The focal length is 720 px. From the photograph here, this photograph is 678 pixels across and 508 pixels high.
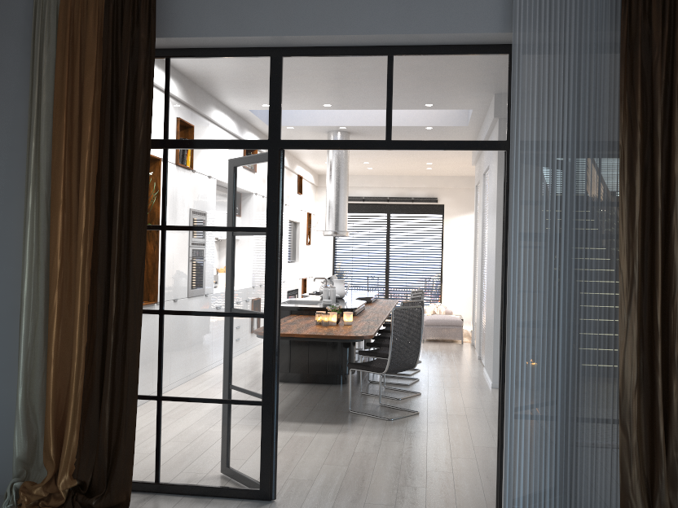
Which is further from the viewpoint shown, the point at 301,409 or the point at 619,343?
the point at 301,409

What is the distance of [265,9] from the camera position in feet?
13.4

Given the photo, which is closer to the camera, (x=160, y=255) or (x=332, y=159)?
(x=160, y=255)

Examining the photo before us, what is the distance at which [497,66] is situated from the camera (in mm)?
4146

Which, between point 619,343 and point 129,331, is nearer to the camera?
point 619,343

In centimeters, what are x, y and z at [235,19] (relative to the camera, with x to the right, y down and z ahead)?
(-59, -134, 411)

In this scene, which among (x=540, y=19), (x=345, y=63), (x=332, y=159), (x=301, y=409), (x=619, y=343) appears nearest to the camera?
(x=619, y=343)

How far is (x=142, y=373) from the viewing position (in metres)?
4.40

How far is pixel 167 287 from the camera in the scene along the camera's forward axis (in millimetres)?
4385

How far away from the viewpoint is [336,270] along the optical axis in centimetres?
1710

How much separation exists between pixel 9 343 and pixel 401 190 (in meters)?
13.1

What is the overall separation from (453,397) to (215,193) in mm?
4233

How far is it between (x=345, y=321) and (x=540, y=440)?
3.35m

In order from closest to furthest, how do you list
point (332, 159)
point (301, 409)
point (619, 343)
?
point (619, 343) → point (301, 409) → point (332, 159)

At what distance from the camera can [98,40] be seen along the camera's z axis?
4.17 meters

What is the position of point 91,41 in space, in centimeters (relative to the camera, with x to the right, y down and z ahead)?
(-142, -122, 414)

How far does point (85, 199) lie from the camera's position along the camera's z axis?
410 centimetres

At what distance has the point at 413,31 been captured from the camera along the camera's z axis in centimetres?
399

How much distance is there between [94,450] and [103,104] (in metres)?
1.97

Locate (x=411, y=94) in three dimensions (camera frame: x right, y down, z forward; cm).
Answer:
(42, -93, 421)

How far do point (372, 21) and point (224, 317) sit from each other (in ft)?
6.29

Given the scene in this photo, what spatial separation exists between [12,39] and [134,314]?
1.83m

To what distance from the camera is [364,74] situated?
4239mm
